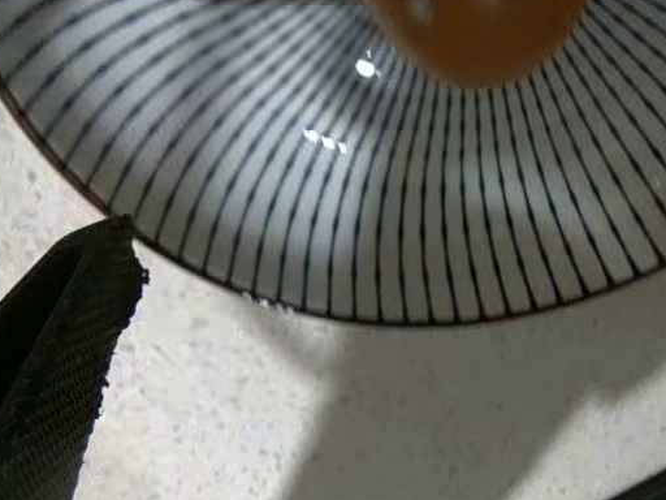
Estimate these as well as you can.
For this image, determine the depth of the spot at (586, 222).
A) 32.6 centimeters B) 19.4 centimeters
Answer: B)
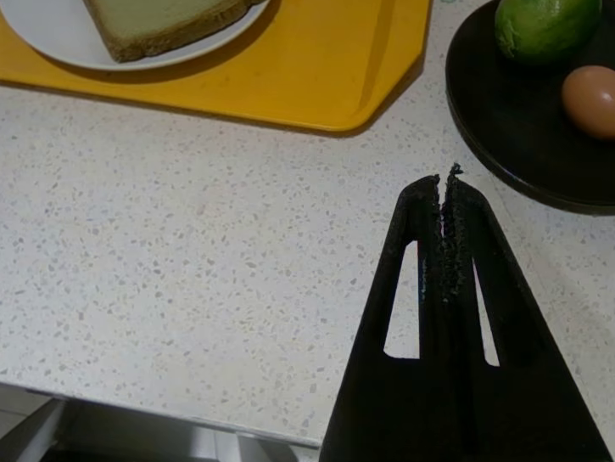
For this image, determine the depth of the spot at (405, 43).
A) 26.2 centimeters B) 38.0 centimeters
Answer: B)
